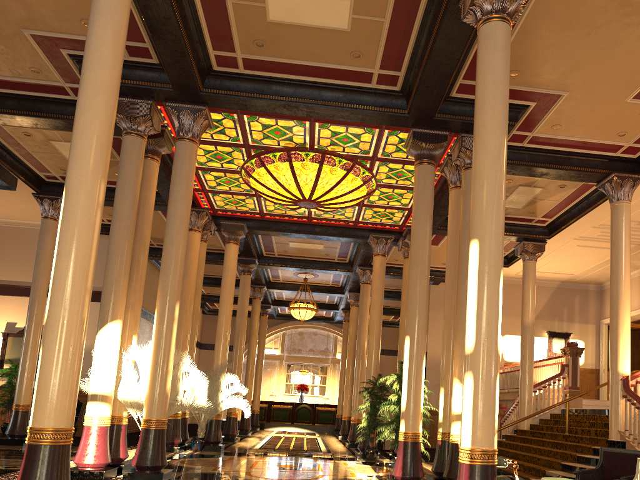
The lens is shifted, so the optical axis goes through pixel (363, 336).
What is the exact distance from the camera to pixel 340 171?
1089 cm

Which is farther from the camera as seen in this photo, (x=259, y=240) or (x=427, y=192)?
(x=259, y=240)

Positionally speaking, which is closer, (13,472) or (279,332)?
(13,472)

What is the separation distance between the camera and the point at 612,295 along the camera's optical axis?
1017cm

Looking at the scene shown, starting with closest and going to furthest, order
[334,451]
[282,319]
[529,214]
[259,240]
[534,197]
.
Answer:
1. [534,197]
2. [529,214]
3. [334,451]
4. [259,240]
5. [282,319]

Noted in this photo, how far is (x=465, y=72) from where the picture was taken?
798 cm

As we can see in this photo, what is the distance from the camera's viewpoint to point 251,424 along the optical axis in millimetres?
24911

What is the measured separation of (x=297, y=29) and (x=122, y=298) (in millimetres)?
4617

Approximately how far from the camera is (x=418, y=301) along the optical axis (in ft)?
28.7

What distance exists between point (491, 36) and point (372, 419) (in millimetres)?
9027

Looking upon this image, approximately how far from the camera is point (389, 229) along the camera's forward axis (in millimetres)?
14917

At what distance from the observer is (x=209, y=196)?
523 inches

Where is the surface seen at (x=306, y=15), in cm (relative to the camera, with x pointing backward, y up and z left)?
(-698, 413, 78)

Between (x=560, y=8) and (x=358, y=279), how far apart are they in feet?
44.4

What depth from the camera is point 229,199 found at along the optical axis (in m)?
13.4

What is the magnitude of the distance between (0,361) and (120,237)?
10246mm

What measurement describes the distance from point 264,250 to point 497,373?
13.7 m

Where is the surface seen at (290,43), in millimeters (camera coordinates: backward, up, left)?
(-7547, 4074, 1055)

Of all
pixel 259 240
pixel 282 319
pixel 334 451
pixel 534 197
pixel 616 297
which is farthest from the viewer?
pixel 282 319

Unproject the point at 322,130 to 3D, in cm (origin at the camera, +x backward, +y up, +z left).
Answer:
(-984, 373, 78)

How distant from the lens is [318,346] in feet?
99.8

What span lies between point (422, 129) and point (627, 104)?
3.22 meters

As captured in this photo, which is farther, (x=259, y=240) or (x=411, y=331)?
(x=259, y=240)
